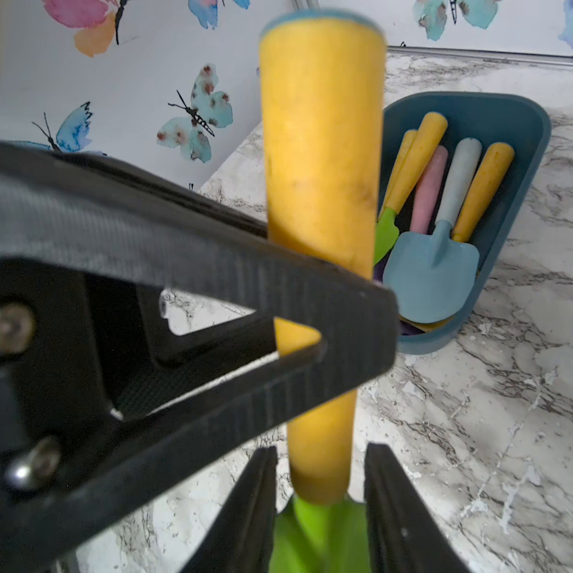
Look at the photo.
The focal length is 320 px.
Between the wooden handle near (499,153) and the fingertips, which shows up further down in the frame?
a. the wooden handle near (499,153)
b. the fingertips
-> b
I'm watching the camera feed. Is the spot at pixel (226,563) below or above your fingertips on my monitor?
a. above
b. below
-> b
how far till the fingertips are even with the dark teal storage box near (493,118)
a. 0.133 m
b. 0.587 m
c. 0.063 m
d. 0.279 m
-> d
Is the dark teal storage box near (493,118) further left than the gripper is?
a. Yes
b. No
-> b
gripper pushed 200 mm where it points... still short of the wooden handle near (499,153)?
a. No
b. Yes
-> b
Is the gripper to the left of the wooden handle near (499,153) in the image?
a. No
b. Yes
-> b
